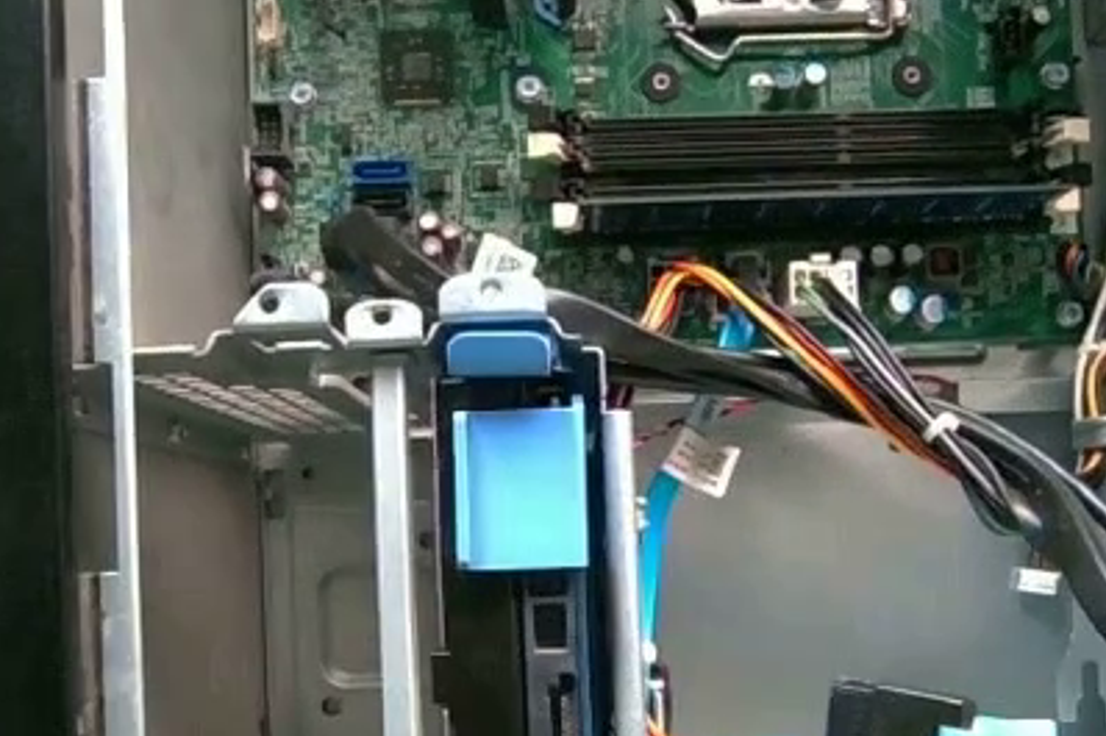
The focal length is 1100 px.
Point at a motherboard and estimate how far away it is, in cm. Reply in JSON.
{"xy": [776, 56], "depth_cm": 32.6}
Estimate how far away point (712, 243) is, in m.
0.321
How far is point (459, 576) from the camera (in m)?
0.182
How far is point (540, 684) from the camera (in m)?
0.184
